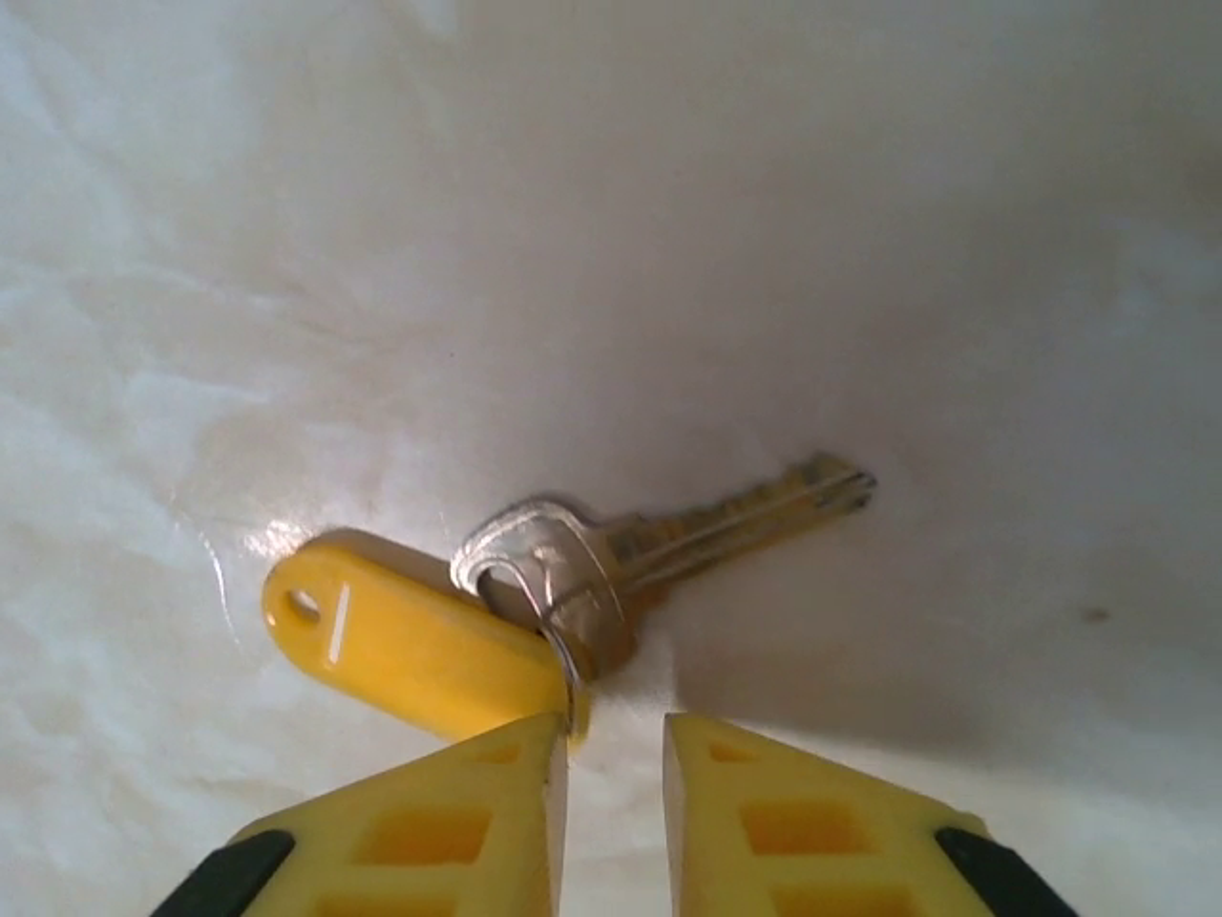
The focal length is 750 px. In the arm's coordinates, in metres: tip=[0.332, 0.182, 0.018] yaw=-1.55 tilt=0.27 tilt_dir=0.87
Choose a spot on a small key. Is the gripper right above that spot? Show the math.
Small key: pixel (587, 577)
Going straight down, the gripper lands at: (630, 706)
Gap right in the image ≈ -0.006 m
Gap up in the image ≈ 0.019 m
Image right, in the arm's axes = (cos(yaw), sin(yaw)) = (cos(-1.55), sin(-1.55)) = (0.021, -1.000)
Image up, in the arm's axes = (-sin(yaw), cos(yaw)) = (1.000, 0.021)
Move = gap right × image right + gap up × image up = -0.006 × (0.021, -1.000) + 0.019 × (1.000, 0.021) = (0.019, 0.006) m
Target = tip + move = (0.332, 0.182) + (0.019, 0.006) = (0.351, 0.188) m
Distance to move = √(0.019² + 0.006²) = 0.01992 m
Lined up (within 0.02 m)? 0.01992 < 0.02, so yes
